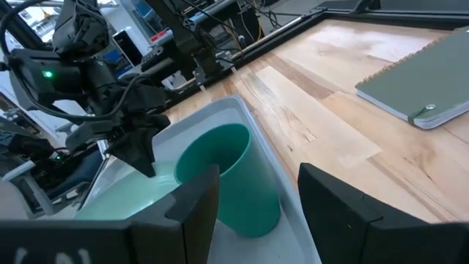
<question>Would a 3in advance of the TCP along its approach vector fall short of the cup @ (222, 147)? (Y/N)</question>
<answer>Y</answer>
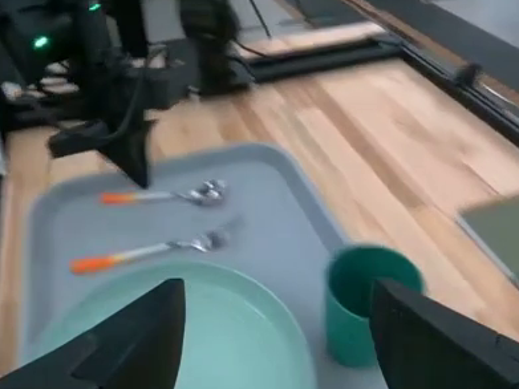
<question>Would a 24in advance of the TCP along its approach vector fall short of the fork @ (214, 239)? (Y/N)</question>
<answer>N</answer>
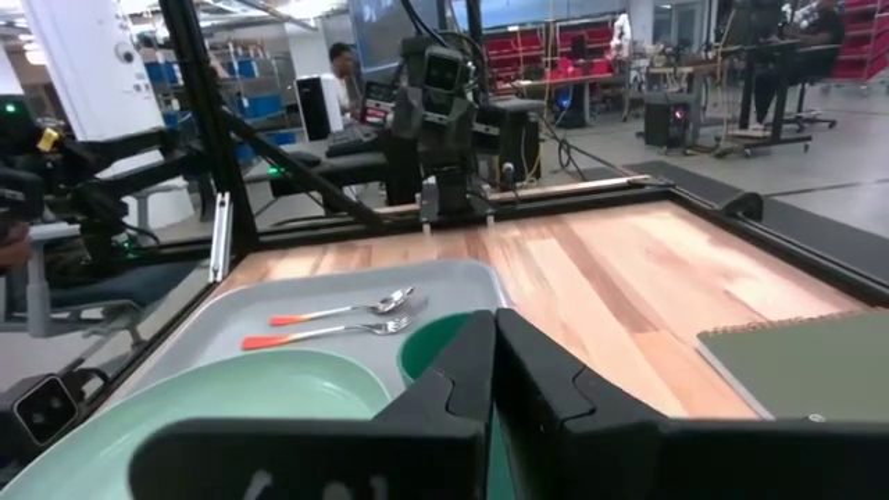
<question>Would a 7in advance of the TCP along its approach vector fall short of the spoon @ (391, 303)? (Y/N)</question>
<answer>Y</answer>
